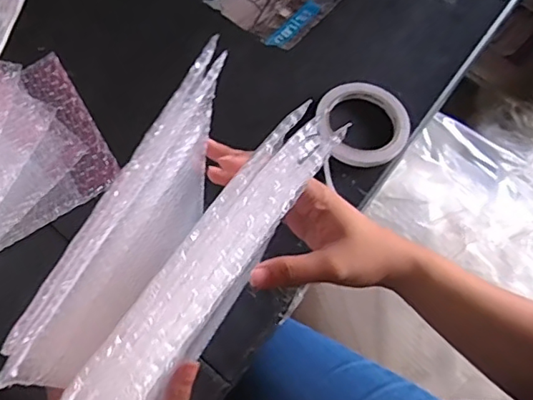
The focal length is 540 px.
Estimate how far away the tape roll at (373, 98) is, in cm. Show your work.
Opposite edges: (315, 117), (409, 118)
Physical size ≈ 10.5 cm
Size in the image = √((409 − 315)² + (118 − 117)²) = 94 px
Depth = focal length × physical size / size in the image = 540 × 10.5 / 94 = 60.3 cm
